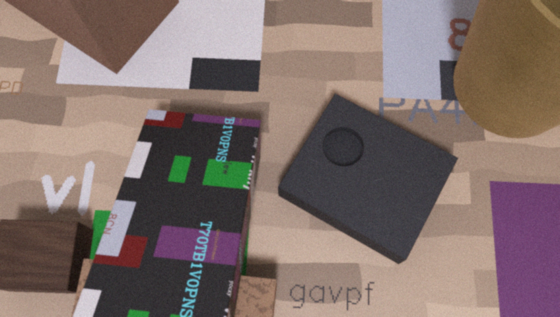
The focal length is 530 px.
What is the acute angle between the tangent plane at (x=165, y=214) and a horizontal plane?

21 degrees

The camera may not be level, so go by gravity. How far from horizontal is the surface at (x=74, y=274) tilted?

90 degrees

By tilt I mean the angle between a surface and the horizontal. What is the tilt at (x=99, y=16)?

90 degrees

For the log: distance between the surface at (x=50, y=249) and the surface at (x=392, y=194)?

16.0 cm

